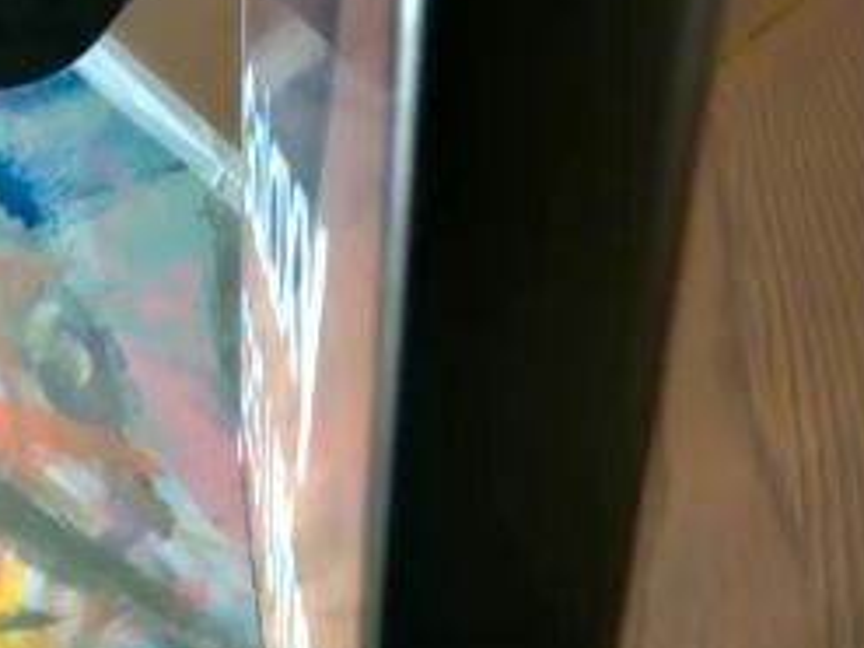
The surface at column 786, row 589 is 0cm above the table.
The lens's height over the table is 27cm.
